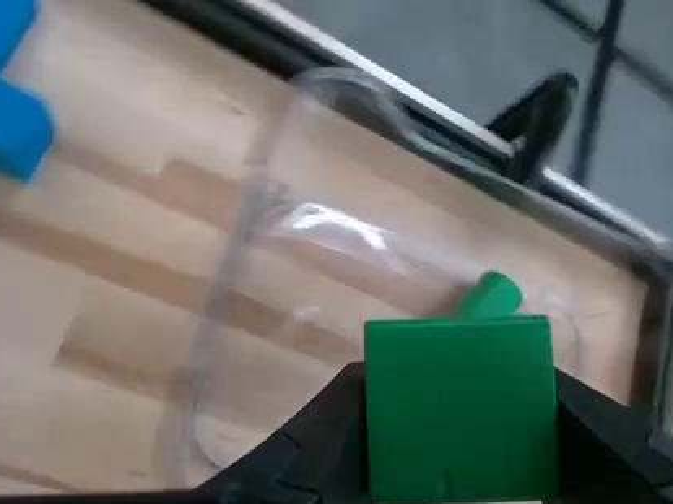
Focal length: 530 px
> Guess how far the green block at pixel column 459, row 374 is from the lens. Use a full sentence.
In this image, the depth of the green block at pixel column 459, row 374 is roughly 0.083 m.
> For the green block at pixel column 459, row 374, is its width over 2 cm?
Yes
